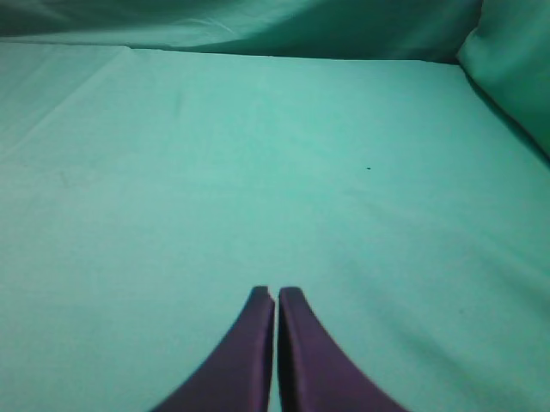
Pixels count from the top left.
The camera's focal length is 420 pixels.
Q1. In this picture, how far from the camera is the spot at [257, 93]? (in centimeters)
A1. Estimated at 55.6cm.

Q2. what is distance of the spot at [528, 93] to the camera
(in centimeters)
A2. It's 44.0cm away.

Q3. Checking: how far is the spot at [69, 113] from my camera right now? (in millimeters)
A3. Close to 504mm.

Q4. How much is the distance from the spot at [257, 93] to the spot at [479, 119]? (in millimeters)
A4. roughly 272mm

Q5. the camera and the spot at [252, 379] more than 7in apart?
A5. no

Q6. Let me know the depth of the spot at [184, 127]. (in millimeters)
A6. I'd estimate 479mm.

